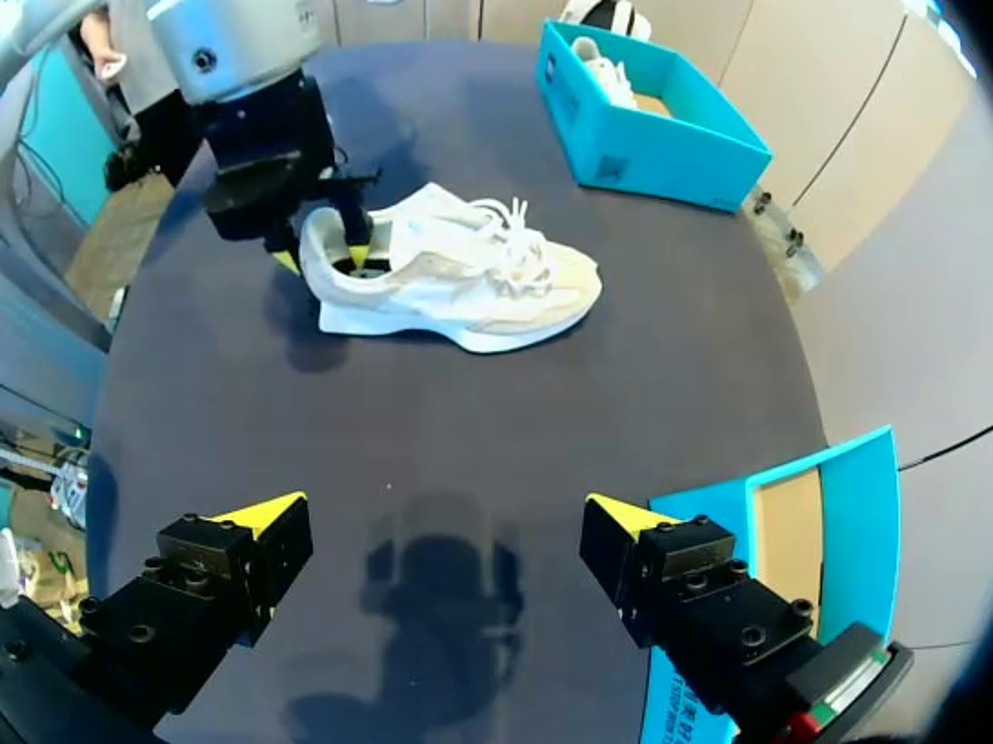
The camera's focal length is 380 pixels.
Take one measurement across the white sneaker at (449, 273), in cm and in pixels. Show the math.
True size ≈ 12.7 cm
Opposite edges: (441, 335), (459, 198)
Size in the image = √((459 - 441)² + (335 - 198)²) = 138 px
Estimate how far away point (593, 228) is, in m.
0.44
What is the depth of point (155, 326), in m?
0.38
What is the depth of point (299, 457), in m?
0.33
